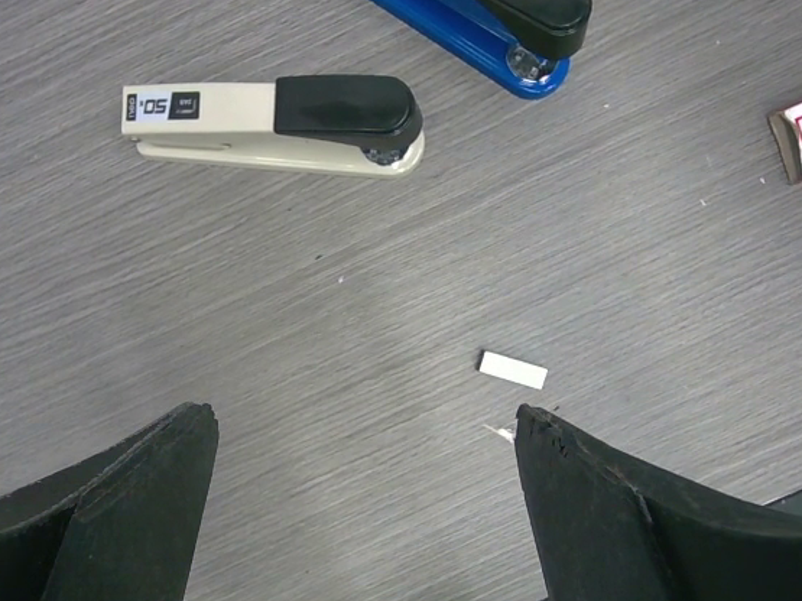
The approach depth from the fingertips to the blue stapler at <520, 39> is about 19.4cm.
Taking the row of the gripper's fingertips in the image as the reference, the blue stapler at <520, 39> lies above it.
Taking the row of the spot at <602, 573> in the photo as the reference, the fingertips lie above it.
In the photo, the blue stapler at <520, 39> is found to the right of the gripper.
